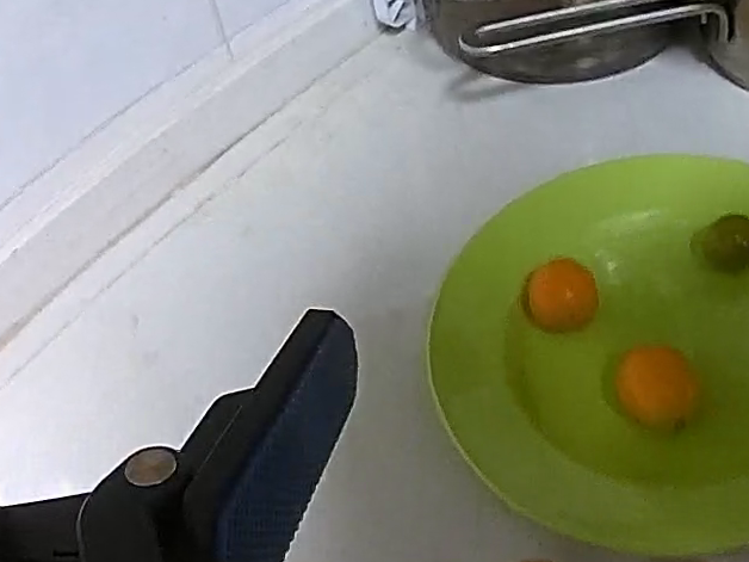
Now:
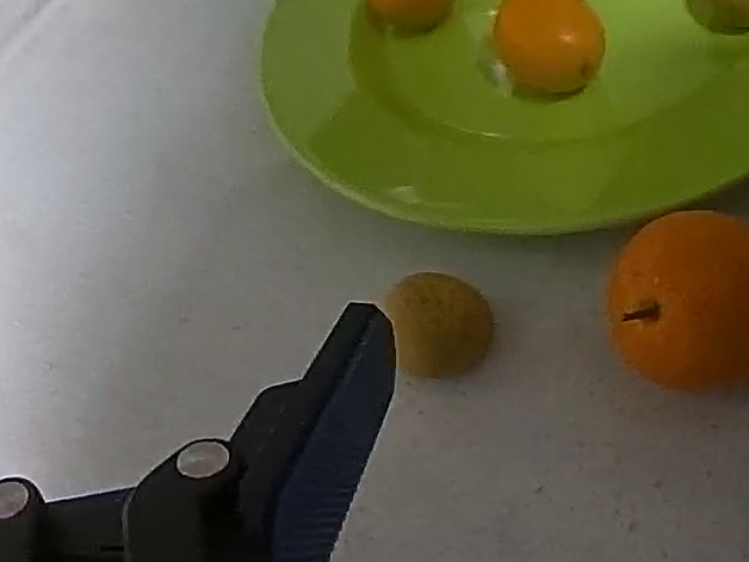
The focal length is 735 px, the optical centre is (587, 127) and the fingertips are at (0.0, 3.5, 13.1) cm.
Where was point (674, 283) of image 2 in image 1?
out of view
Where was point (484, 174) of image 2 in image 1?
[588, 490]
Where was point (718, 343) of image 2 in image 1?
out of view
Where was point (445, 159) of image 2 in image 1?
[560, 467]
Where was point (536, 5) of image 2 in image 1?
[651, 364]
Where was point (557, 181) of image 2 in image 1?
[641, 513]
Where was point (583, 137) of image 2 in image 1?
[667, 472]
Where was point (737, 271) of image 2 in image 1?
out of view
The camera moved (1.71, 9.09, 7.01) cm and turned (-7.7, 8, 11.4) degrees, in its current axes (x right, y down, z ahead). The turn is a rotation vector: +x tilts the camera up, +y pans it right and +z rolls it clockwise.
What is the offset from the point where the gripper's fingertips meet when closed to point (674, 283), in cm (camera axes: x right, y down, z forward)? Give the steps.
In image 1: out of view, so can't triangulate
Depth: about 14.8 cm
Right of the camera = (x - centre x) * depth / focal length = (674 - 587) * 14.8 / 735 = 1.8 cm
Down from the camera = (y - centre y) * depth / focal length = (283 - 127) * 14.8 / 735 = 3.1 cm
From the fingertips = (right, down, depth) - fingertips = (1.8, 3.1, 14.8) - (0.0, 3.5, 13.1) = (1.8, -0.4, 1.7) cm
Between the fingers? no
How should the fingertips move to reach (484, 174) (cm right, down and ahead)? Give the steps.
In image 1: (588, 490)
Lens distortion: too large to triangulate
Depth: about 20.1 cm
Right of the camera = (x - centre x) * depth / focal length = (484 - 587) * 20.1 / 735 = -2.8 cm
Down from the camera = (y - centre y) * depth / focal length = (174 - 127) * 20.1 / 735 = 1.3 cm
From the fingertips = (right, down, depth) - fingertips = (-2.8, 1.3, 20.1) - (0.0, 3.5, 13.1) = (-2.8, -2.2, 7.0) cm
Between the fingers? no
